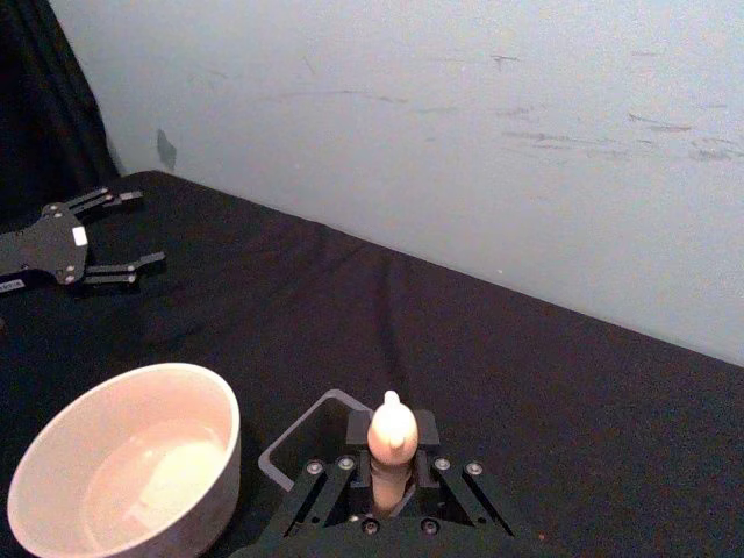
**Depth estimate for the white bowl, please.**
Somewhere near 32.7 cm.

